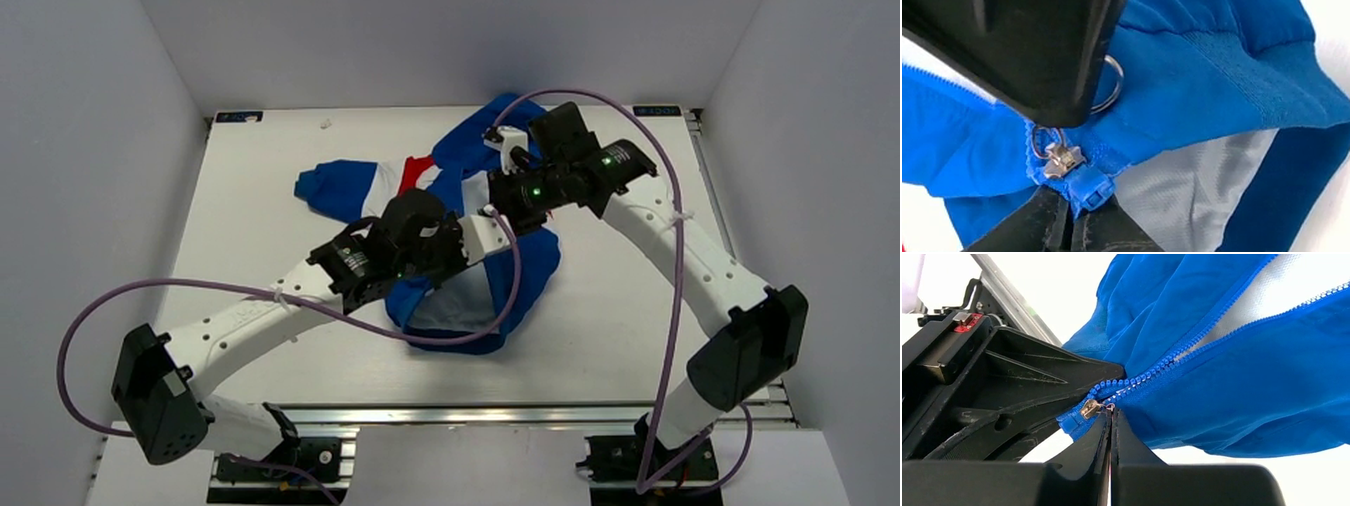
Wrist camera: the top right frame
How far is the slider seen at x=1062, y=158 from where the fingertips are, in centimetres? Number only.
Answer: 3
